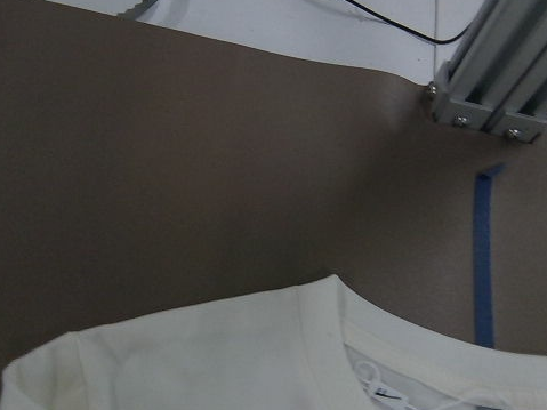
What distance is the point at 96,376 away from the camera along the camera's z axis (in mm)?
244

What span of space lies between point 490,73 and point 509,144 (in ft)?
0.195

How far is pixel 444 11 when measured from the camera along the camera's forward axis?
53.5 cm

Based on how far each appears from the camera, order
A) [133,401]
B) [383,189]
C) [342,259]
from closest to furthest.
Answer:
[133,401]
[342,259]
[383,189]

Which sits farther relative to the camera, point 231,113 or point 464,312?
point 231,113

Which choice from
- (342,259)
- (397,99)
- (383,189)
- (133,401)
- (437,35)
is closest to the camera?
(133,401)

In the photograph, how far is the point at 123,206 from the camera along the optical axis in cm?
28.7

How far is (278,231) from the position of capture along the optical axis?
29.2cm

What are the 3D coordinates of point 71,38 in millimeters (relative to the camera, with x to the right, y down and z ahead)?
(-129, -107, 335)

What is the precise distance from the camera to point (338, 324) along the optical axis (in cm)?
26.9

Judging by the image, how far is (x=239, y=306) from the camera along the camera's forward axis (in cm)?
26.9

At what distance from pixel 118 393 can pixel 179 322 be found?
4.2 centimetres

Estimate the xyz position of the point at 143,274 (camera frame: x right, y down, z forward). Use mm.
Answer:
(-67, 36, 272)

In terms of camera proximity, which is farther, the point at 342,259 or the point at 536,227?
the point at 536,227

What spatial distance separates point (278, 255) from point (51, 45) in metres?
0.197

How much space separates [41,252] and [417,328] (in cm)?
19.6

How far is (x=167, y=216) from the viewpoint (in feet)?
0.944

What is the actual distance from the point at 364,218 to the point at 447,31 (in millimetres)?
309

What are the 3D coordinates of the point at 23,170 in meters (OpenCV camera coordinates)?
(-0.138, -0.019, 0.289)

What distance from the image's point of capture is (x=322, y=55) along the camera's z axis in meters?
0.491

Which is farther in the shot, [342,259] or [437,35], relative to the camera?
[437,35]

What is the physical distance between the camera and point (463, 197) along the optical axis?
31.6 cm

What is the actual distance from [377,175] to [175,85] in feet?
0.446
